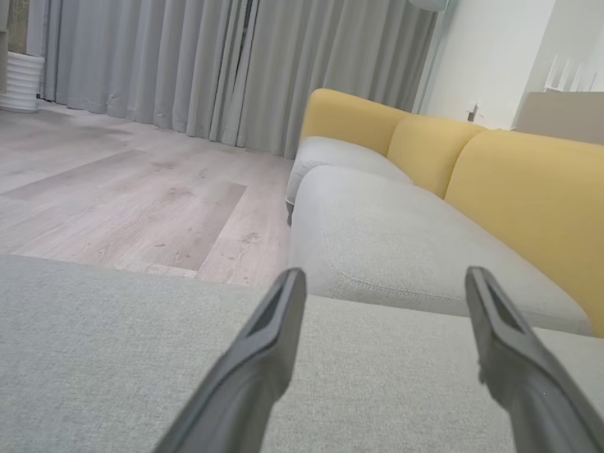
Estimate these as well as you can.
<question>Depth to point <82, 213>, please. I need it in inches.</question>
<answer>Maybe 60.4 in.</answer>
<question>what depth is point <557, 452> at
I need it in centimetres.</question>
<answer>It's about 5.5 cm away.</answer>
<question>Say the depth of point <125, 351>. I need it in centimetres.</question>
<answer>Estimated at 30.9 cm.</answer>
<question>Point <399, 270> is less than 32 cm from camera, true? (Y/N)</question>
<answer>N.</answer>
